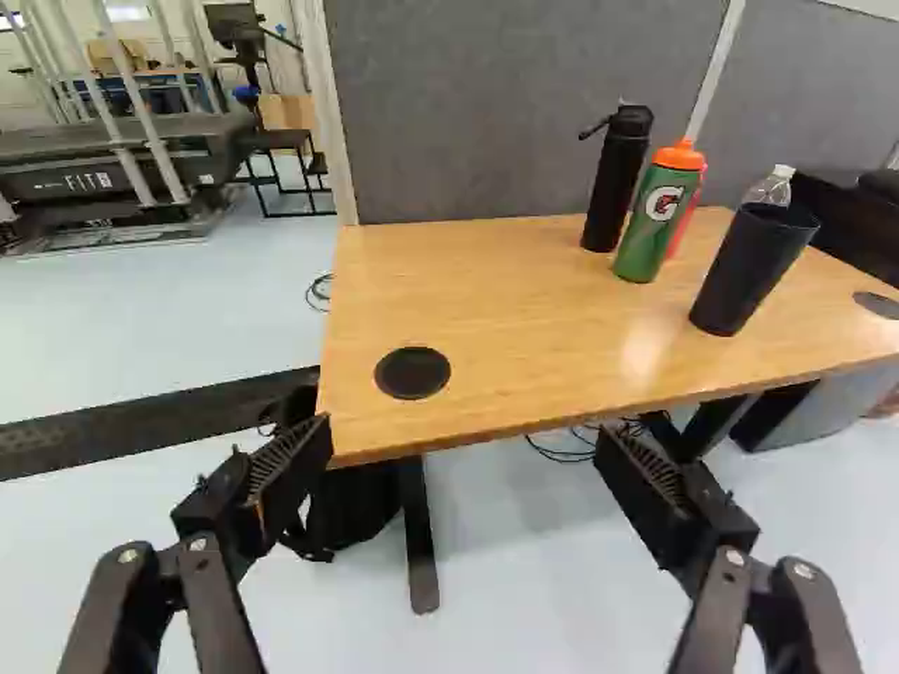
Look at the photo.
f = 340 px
What does the round black disc at pixel x=410, y=371 measure across, in mm? No need to be exact.
about 93 millimeters
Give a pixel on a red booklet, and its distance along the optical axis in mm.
red booklet not visible
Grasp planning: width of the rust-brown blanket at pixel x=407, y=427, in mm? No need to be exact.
not visible
Find a black bottle and give the pixel.
x=617, y=184
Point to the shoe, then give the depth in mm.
not found
Is a black tumbler in the frame? Answer yes or no.
yes
